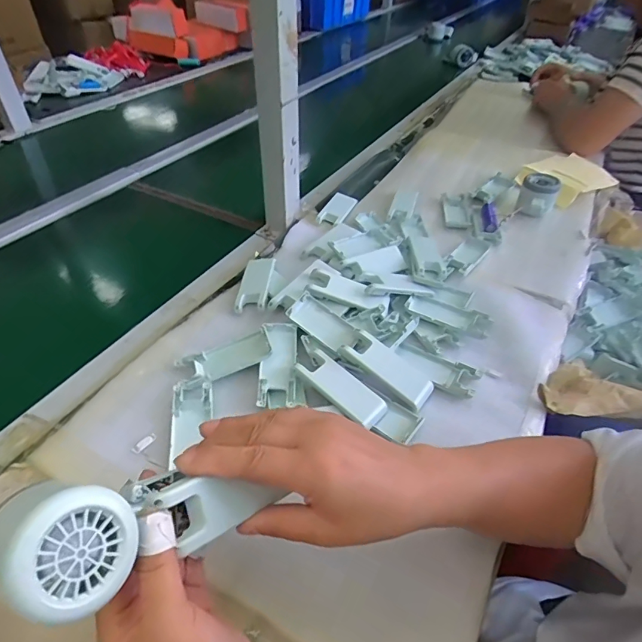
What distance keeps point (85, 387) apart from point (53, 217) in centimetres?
41.8

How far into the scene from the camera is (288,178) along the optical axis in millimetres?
640

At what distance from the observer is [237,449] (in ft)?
0.84

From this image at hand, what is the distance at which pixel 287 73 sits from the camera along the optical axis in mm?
545

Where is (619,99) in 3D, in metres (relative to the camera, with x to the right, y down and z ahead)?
(0.563, -0.418, 0.841)

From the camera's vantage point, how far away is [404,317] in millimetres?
546

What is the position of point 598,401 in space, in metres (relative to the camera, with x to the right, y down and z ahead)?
(0.291, 0.085, 0.469)

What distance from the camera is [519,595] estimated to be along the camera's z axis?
0.49 m

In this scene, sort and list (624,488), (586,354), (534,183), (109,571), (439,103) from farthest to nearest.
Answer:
(439,103)
(534,183)
(586,354)
(624,488)
(109,571)

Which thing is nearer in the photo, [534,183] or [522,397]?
[522,397]

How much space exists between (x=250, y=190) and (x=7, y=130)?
0.53 metres

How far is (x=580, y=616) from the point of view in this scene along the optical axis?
35.2cm

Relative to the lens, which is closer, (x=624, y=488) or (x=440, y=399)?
(x=624, y=488)

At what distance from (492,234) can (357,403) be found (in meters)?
0.38

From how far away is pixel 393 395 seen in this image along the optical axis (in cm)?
45.4

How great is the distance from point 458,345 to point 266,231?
1.115 feet

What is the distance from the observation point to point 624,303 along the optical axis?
2.124ft

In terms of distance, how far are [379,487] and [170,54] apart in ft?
5.12

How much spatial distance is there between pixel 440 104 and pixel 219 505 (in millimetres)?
1096

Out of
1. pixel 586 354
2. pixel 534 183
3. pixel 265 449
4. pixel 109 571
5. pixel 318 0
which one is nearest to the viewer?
pixel 109 571

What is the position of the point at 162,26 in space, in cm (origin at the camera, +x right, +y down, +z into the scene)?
(-50.2, -93.4, 141.0)

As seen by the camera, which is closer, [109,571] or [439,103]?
[109,571]

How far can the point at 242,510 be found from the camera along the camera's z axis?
0.871ft
